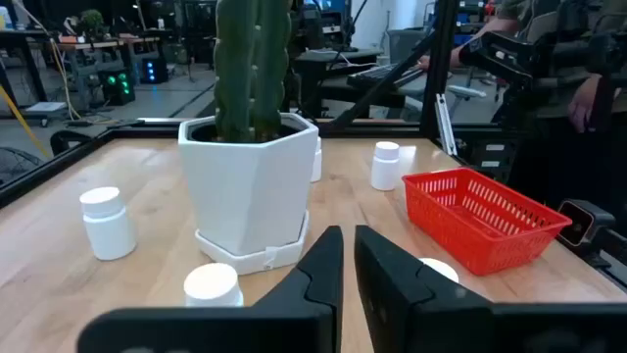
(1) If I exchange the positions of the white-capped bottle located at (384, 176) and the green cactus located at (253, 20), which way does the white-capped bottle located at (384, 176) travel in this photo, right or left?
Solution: left
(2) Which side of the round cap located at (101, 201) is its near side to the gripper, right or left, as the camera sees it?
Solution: right
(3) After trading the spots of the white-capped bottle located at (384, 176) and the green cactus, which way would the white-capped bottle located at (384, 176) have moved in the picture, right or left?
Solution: left
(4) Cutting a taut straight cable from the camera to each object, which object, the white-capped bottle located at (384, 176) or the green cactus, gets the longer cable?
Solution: the white-capped bottle
